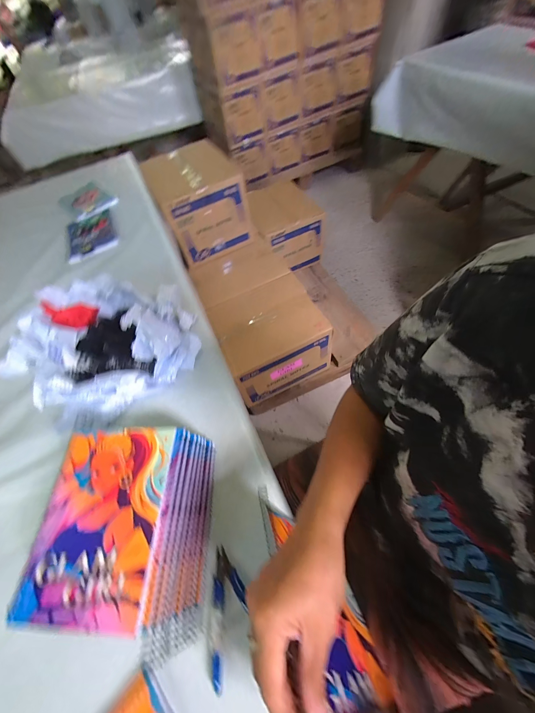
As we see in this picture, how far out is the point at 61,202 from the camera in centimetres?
96.2

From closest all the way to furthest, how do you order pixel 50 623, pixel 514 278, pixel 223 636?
1. pixel 514 278
2. pixel 50 623
3. pixel 223 636

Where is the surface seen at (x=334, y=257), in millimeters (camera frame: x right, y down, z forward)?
(426, -628, 1653)

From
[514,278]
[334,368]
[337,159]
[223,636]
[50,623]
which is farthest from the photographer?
[337,159]

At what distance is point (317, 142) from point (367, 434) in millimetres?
2533

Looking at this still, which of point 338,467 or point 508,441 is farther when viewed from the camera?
point 338,467

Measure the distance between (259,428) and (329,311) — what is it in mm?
675

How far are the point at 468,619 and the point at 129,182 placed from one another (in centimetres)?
149.1

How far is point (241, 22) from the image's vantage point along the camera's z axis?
1.37 meters

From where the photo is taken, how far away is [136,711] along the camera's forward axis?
11.05 inches

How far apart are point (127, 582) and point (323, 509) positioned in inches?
8.56

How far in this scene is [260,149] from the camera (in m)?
1.96

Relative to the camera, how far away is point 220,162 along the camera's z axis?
111.8 centimetres

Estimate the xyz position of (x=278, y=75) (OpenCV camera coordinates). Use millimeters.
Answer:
(67, -1794, 1658)

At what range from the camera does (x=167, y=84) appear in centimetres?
187.3

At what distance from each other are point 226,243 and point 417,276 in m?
1.09

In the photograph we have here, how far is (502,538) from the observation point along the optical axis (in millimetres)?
190

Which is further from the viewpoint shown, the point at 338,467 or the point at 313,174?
the point at 313,174

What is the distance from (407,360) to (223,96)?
208.1 cm

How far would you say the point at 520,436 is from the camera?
161mm

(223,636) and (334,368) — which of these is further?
(334,368)

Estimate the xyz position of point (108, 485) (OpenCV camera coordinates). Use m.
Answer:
(-0.196, 0.159, 0.321)

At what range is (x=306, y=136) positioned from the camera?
202.2 cm
